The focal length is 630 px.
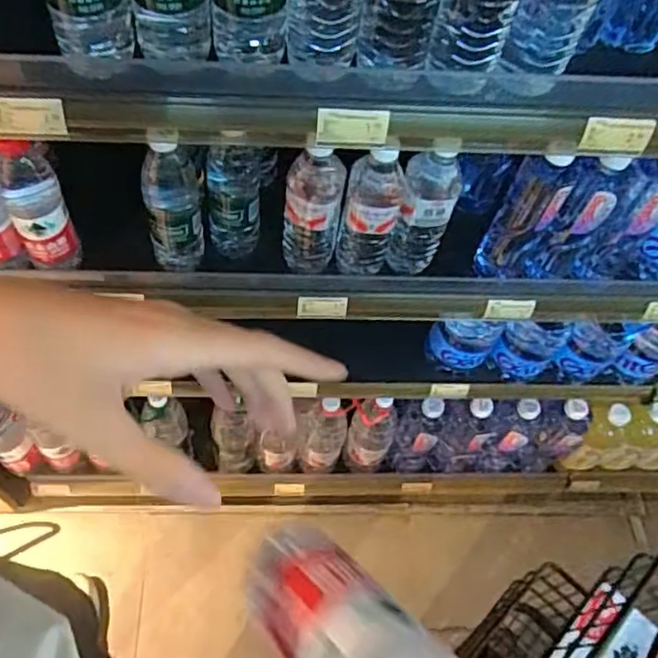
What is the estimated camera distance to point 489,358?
106.6 cm

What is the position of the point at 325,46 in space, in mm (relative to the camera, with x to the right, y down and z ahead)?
(-3, -250, 537)

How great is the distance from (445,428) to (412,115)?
80.3cm

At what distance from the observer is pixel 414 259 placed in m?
0.814

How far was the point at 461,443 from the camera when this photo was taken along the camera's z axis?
1287 millimetres

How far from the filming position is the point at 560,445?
1336 mm

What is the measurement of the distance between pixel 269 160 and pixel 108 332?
19.94 inches

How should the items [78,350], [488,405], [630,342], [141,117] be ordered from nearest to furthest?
[78,350]
[141,117]
[630,342]
[488,405]

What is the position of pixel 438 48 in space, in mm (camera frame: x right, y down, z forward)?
(95, -243, 529)

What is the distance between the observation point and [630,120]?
1.927 ft

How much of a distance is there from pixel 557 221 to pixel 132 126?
1.639 ft

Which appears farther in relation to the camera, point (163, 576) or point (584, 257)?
point (163, 576)

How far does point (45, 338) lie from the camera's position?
25.5cm

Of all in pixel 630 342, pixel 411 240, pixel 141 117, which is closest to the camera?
pixel 141 117

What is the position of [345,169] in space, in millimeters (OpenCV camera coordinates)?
(19, -185, 715)

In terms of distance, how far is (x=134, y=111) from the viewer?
547 millimetres

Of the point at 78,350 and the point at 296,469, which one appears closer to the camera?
the point at 78,350

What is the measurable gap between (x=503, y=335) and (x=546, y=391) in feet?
0.631

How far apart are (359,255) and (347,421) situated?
566 mm

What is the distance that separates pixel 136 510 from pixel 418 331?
823 millimetres

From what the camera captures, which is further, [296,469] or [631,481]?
[631,481]

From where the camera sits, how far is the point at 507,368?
108.3 cm

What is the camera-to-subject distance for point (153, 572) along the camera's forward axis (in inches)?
57.31
